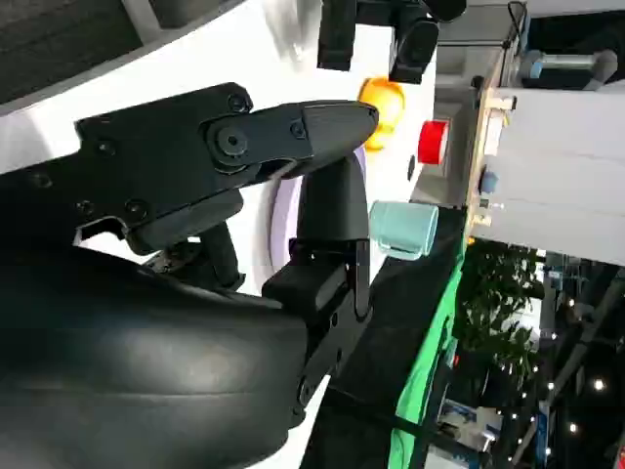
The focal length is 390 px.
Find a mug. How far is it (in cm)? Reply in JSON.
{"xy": [405, 228], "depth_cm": 57.9}
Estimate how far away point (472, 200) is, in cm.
214.9
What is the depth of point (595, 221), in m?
2.178
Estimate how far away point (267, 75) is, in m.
0.287
